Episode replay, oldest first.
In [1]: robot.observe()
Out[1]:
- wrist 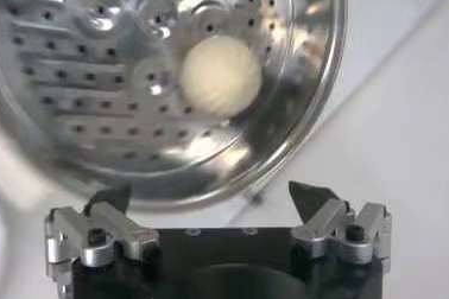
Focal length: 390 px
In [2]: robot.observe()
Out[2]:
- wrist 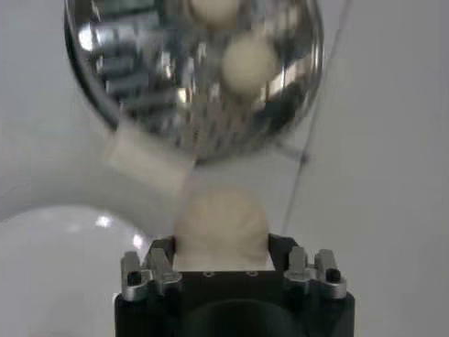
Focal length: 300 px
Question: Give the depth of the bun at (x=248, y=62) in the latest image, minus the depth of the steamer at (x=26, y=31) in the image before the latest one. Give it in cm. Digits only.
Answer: 4.8

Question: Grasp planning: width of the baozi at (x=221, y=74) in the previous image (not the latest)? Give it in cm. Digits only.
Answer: 6.9

